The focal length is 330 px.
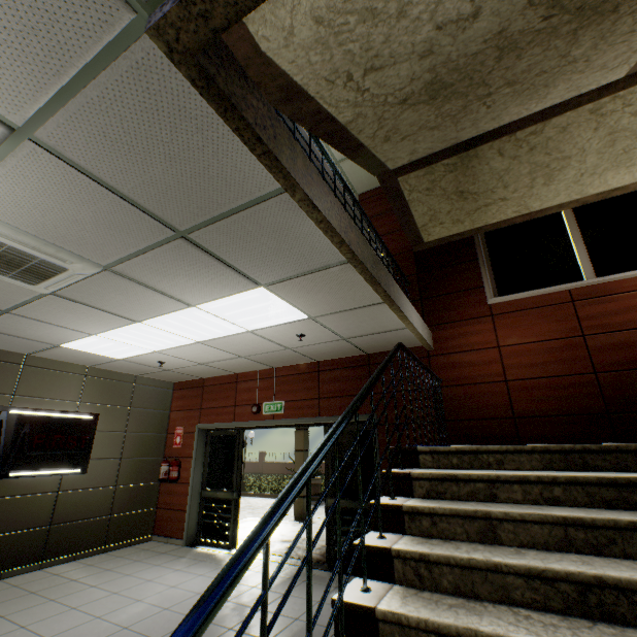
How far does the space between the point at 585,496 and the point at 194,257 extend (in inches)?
126

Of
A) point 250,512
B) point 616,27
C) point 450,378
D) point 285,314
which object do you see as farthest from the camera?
point 250,512

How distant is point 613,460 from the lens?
2.15 m

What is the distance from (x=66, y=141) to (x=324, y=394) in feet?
16.4

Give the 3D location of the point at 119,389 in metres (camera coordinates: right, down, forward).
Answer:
(-4.15, 1.47, 6.81)

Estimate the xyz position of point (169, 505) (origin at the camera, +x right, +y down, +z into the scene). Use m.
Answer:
(-3.14, 3.94, 6.88)

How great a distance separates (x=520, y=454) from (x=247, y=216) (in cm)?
261

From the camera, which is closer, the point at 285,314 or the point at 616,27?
the point at 616,27

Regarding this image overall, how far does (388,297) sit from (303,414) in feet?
11.2

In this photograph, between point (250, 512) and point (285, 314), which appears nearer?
point (285, 314)

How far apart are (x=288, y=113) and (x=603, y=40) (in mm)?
2313

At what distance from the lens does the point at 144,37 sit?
1334mm

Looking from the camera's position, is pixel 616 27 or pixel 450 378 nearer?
pixel 616 27

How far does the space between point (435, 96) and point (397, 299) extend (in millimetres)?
1865

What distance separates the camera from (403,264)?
6035 mm

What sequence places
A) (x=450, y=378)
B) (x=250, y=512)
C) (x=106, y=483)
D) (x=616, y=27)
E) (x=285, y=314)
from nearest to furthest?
(x=616, y=27), (x=285, y=314), (x=450, y=378), (x=106, y=483), (x=250, y=512)

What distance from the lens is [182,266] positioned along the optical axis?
2971mm

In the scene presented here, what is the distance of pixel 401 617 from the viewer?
1.45 m

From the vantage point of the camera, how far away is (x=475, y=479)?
7.26 ft

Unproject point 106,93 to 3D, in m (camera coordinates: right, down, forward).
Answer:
(-0.98, -1.04, 1.54)

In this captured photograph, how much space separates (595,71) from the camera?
2873 millimetres

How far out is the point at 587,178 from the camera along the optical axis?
443 cm

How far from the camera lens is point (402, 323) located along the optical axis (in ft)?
14.4
